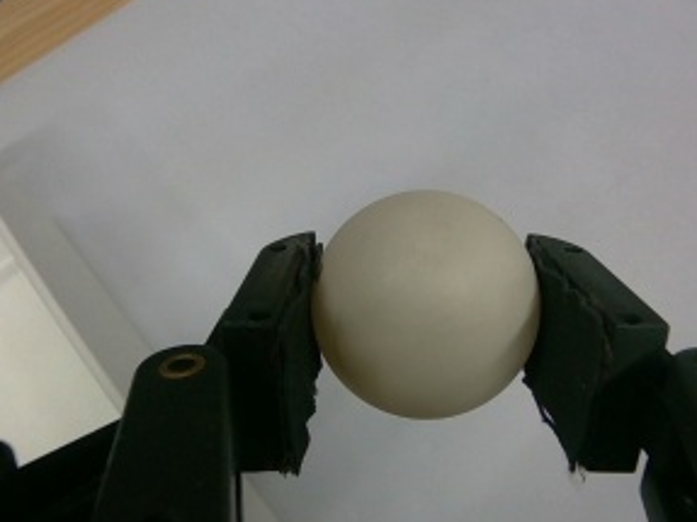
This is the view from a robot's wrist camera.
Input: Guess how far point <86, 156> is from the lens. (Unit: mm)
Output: 296
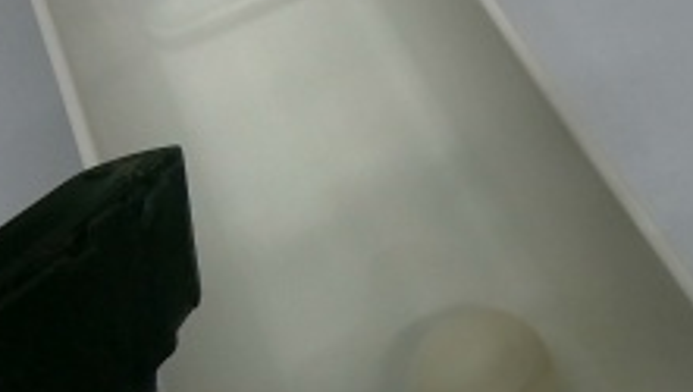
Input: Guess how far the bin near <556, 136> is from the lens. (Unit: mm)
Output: 142
